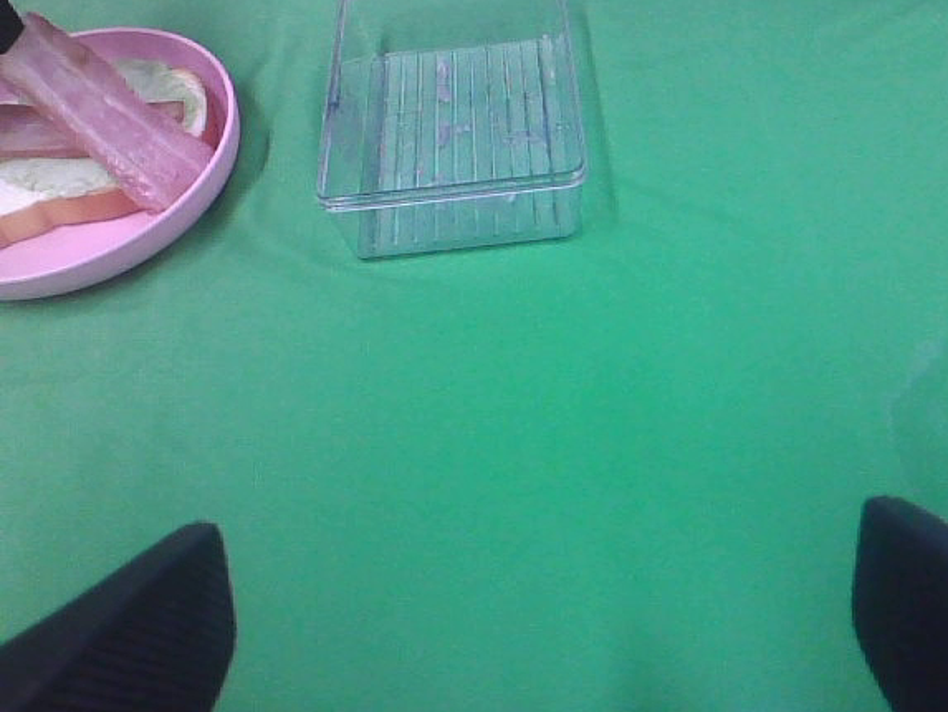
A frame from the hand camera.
Question: Exercise: find the lateral displacement from the fingertips to the plate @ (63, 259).
A) left by 24cm
B) right by 24cm
Answer: A) left by 24cm

Question: i need the depth for the plate
A) 45cm
B) 187cm
C) 383cm
D) 91cm
Answer: A) 45cm

